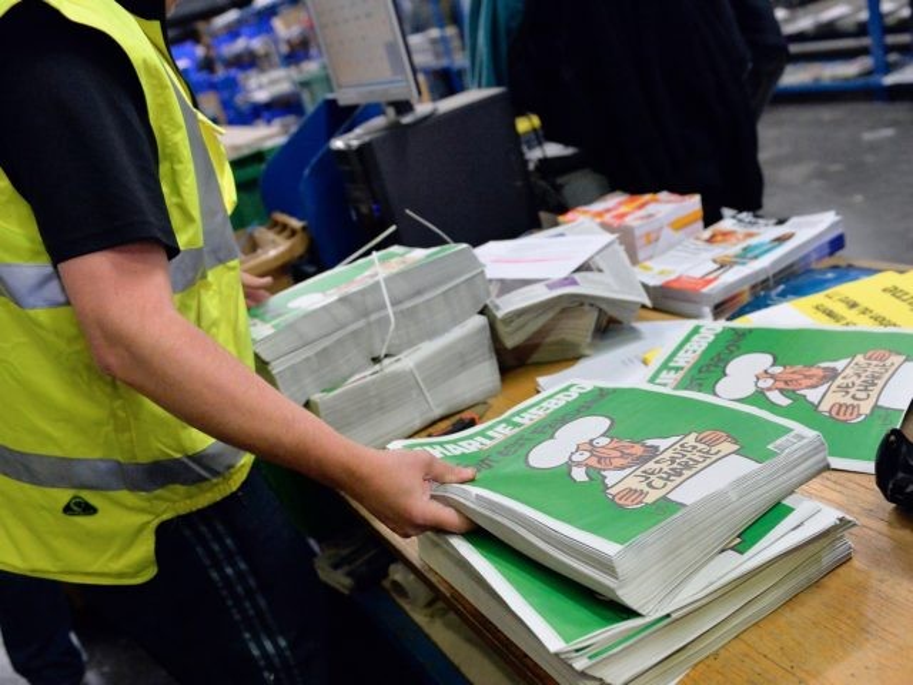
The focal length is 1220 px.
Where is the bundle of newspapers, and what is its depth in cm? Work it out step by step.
Position in the image: (383, 341)
Endpoints: (257, 358), (485, 327)
Size in pixels = sqrt((485 - 257)^2 + (358 - 327)^2) = 230 px
Actual size ≈ 29.0 cm
Depth = focal length * actual size / size in pixels = 1220 * 29.0 / 230 = 153.8 cm
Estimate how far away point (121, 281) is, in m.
1.095
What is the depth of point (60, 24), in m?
1.079
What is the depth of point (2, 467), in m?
1.349
